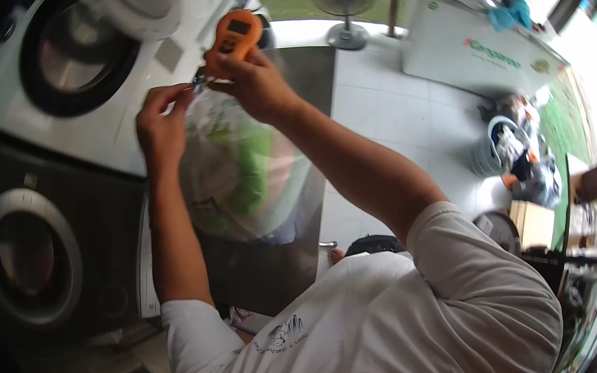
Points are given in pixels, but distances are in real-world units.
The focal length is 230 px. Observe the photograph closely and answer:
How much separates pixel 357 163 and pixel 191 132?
1.087 feet

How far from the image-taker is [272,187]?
42.1 cm

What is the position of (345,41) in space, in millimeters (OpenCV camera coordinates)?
(379, -1223, 1583)

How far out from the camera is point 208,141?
38.4cm

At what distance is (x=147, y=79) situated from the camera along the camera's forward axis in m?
0.567

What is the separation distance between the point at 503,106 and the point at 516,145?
1.521ft

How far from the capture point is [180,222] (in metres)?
0.290

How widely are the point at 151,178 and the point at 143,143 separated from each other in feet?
0.156

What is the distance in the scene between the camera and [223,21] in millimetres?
240

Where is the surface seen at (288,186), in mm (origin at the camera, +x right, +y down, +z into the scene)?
(-19, -1, 460)

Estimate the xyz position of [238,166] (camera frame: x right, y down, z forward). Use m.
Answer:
(-0.103, -0.034, 0.375)

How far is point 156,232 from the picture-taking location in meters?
0.268

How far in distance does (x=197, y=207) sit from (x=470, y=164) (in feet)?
5.303

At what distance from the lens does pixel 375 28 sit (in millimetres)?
1549

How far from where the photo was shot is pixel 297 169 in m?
0.474

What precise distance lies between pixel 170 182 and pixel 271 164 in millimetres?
190

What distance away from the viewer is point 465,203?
1253mm
